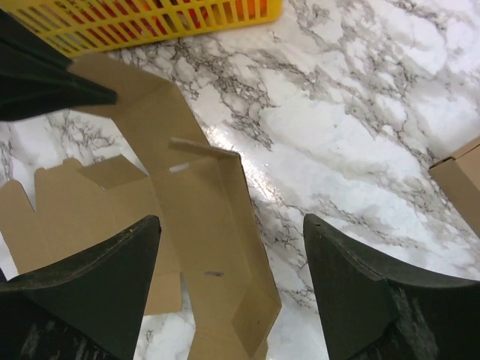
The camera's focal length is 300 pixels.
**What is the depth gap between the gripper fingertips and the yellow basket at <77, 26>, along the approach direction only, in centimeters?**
about 29.8 cm

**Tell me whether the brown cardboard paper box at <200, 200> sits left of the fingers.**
yes

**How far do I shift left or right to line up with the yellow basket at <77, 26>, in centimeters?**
left 19.5 cm

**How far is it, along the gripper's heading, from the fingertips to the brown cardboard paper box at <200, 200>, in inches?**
about 2.9 in

